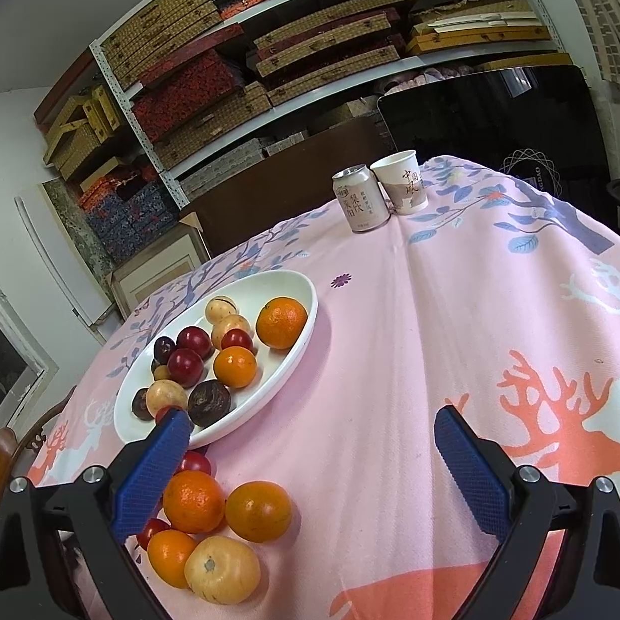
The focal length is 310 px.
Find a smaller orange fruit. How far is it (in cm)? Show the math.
Location: (234, 364)
Opposite edges: (218, 355), (253, 378)
Apparent size = √((253 − 218)² + (378 − 355)²) = 42 px
Actual size ≈ 3.6 cm
Depth = focal length × actual size ÷ apparent size = 310 × 3.6 ÷ 42 = 26.6 cm
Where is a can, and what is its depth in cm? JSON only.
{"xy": [357, 190], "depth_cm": 39.8}
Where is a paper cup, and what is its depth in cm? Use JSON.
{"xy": [396, 171], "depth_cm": 37.9}
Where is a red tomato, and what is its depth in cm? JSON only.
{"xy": [156, 525], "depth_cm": 15.7}
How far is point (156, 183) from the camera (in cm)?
121.8
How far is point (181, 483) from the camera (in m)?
0.162
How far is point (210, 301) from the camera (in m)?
0.370
